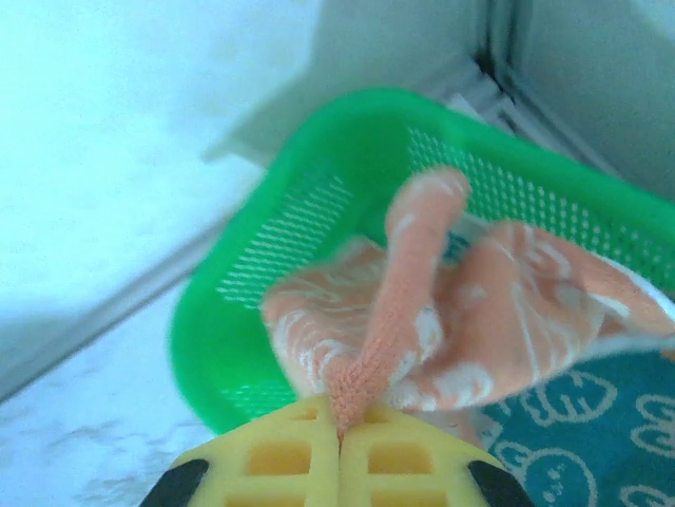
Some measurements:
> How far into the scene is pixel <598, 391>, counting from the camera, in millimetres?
~286 mm
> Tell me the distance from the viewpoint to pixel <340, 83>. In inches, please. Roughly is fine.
~14 in
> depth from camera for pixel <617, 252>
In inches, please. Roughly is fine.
~10 in
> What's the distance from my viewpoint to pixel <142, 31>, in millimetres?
~244 mm
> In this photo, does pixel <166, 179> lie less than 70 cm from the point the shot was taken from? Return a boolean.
true
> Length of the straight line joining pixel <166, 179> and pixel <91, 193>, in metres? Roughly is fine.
~0.06 m
